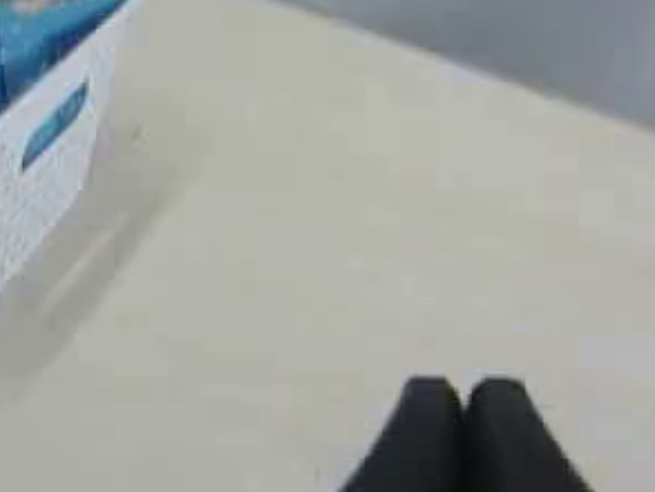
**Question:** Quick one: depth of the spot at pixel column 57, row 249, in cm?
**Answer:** 43.1 cm

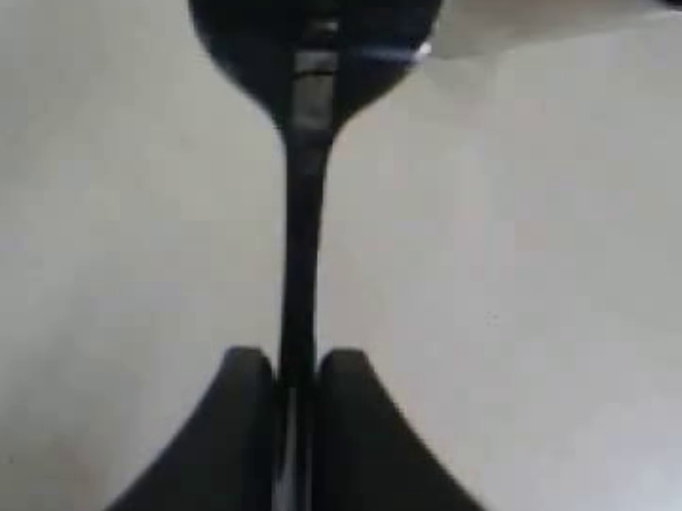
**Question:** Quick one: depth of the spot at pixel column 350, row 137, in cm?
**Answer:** 23.9 cm

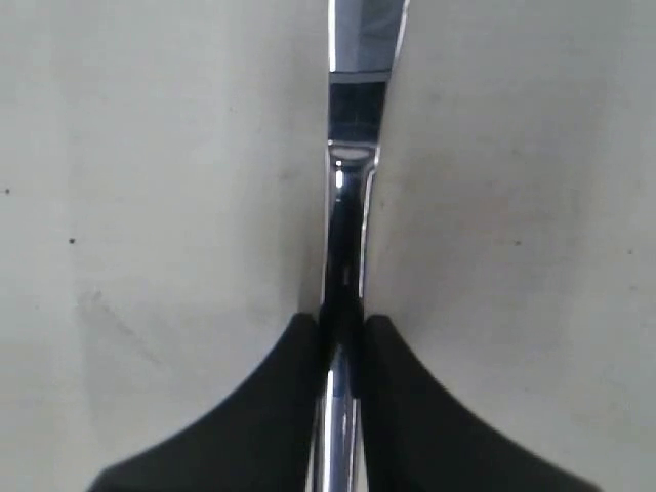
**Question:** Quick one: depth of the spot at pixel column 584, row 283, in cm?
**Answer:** 11.6 cm

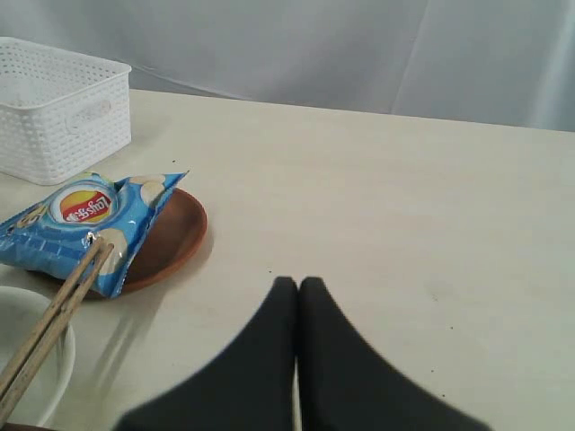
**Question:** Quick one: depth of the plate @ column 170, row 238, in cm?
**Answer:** 40.1 cm

